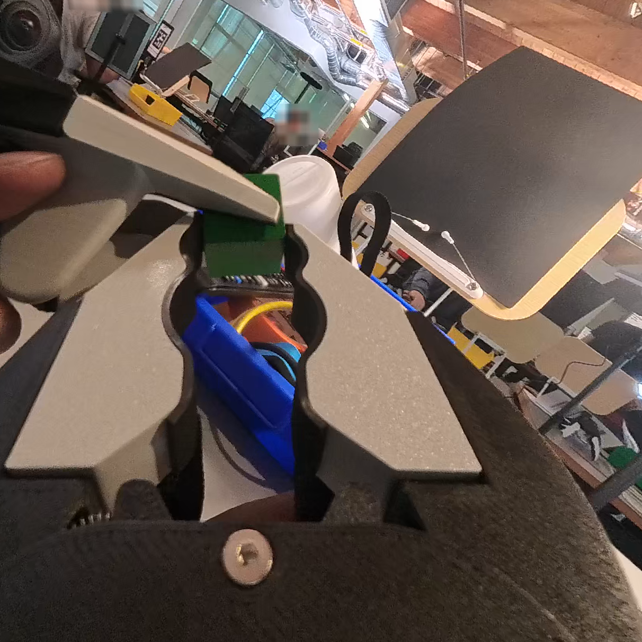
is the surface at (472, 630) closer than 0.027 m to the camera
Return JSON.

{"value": false}

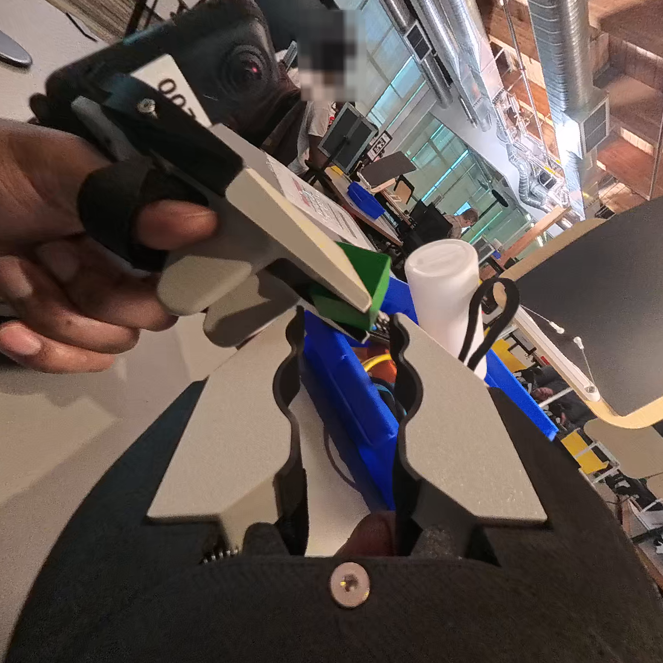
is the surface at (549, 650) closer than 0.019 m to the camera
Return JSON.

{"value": false}

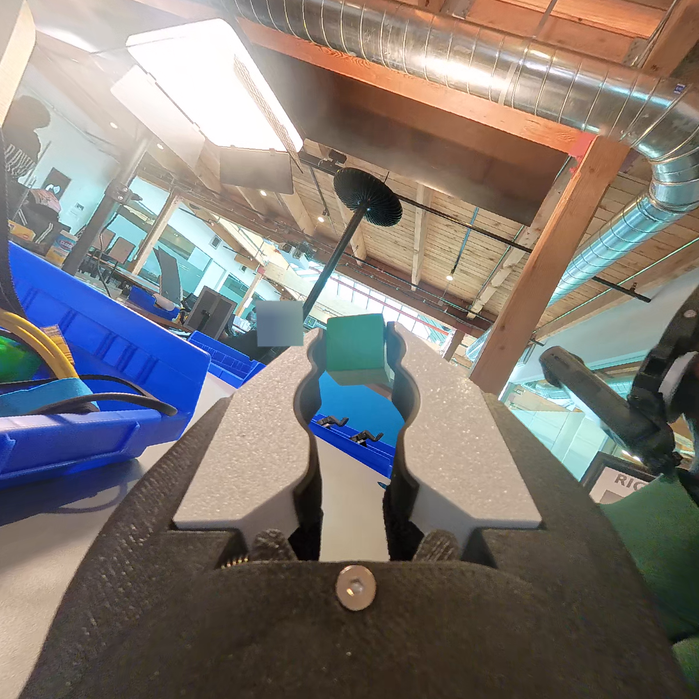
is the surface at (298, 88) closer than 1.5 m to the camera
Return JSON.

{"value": false}

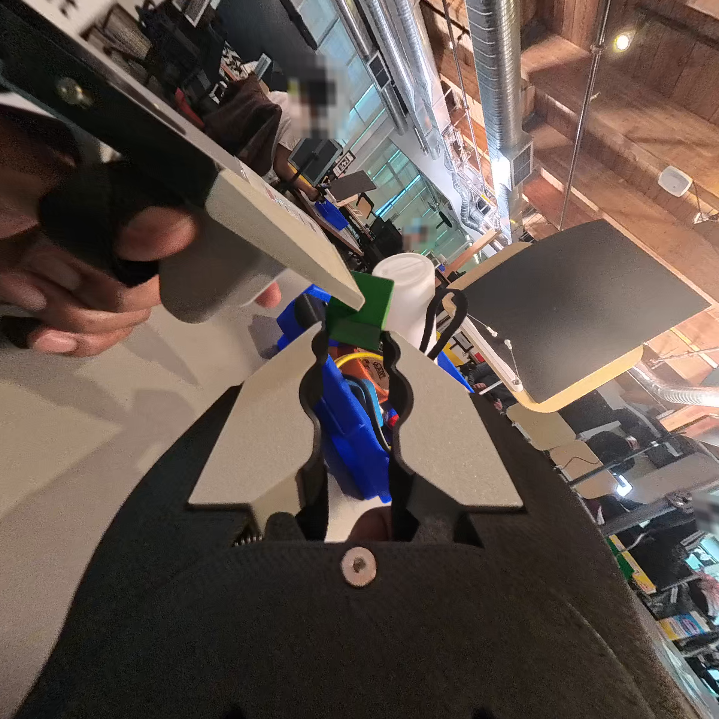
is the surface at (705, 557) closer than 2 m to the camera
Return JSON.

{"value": false}

